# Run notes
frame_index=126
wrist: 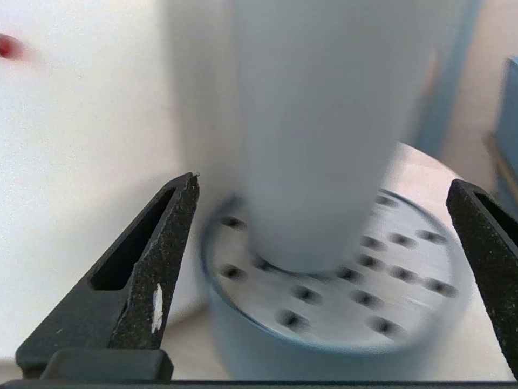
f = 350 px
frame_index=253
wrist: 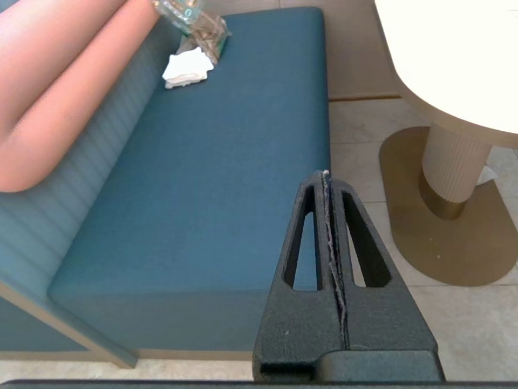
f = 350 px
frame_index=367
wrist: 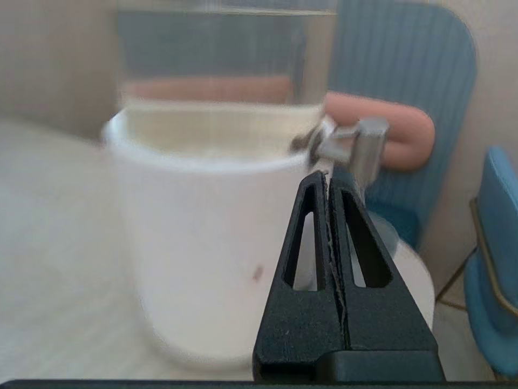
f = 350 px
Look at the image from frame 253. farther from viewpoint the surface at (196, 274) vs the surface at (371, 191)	The surface at (371, 191)
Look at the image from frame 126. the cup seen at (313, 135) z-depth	126 millimetres
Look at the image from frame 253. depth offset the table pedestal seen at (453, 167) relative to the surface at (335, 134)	-533 millimetres
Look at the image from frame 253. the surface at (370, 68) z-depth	1576 millimetres
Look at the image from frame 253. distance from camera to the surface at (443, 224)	1141 millimetres
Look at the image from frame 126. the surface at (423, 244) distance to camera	184 millimetres
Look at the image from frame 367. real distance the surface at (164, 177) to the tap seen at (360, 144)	169 millimetres
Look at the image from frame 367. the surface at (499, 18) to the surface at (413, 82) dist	282 millimetres
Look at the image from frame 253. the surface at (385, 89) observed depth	1639 millimetres
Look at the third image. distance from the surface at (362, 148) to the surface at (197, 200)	147 millimetres
